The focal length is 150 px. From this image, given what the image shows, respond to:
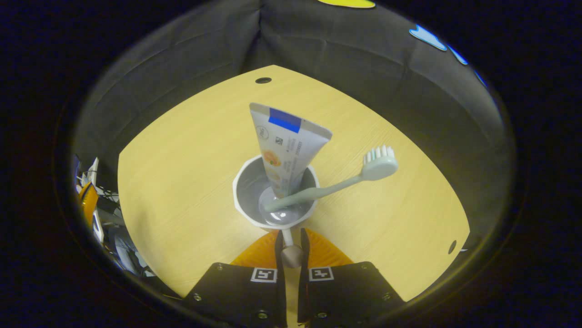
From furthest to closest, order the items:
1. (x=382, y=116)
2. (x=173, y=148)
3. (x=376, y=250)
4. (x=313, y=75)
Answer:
(x=313, y=75) → (x=382, y=116) → (x=173, y=148) → (x=376, y=250)

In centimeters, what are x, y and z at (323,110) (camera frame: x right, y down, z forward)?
(8.1, -17.5, 30.2)

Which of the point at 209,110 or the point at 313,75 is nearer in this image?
the point at 209,110

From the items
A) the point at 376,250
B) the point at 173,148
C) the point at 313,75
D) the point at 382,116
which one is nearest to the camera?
the point at 376,250

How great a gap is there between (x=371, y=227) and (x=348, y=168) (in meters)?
0.124

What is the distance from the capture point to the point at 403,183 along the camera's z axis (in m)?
0.241

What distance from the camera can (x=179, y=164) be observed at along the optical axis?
0.244 metres

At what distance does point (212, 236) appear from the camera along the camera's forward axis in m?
0.201

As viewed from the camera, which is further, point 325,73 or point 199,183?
point 325,73

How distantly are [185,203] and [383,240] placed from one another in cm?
35.9

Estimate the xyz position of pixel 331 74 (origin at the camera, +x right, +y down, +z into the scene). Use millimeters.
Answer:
(144, -380, 363)

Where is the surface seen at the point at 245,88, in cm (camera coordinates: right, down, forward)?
(-11.4, -27.9, 33.0)

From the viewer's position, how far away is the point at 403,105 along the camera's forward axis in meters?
0.238

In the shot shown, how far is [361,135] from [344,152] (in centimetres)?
7.3

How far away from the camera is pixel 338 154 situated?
257 millimetres

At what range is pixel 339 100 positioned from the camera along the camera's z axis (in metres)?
0.318

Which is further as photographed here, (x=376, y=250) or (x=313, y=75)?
(x=313, y=75)

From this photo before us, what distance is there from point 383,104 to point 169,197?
55.2 centimetres

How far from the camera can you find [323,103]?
31.1 centimetres

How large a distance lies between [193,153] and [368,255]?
386mm

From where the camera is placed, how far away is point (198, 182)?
233 mm

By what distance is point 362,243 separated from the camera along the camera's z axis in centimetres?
20.5

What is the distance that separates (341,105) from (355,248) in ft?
1.155
